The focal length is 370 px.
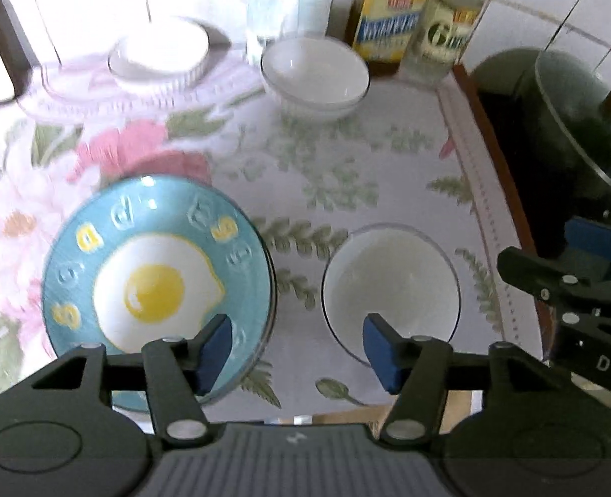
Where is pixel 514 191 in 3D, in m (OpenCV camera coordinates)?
(0.271, -0.072, 0.426)

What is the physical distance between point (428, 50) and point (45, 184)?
1.659ft

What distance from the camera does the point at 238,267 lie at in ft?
1.034

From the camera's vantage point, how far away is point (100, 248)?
0.308m

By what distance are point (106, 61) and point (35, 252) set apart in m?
0.283

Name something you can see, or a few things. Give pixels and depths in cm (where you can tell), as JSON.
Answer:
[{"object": "floral cloth", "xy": [340, 167], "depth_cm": 40.1}, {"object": "clear bowl", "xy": [391, 288]}]

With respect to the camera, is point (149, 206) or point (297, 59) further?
point (297, 59)

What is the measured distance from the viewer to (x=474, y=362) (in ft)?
0.297

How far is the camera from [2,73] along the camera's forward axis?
1.090ft

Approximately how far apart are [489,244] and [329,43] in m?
0.299

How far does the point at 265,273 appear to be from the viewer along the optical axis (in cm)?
29.8

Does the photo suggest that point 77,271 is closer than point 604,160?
Yes

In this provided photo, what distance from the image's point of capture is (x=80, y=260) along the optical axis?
296mm

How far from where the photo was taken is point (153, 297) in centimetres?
30.3

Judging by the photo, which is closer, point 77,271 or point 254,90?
point 77,271

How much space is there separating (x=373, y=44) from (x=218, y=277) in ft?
1.084

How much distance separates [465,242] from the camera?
15.37 inches

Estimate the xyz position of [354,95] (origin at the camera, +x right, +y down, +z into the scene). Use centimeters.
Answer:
(5.5, -16.8, 38.8)
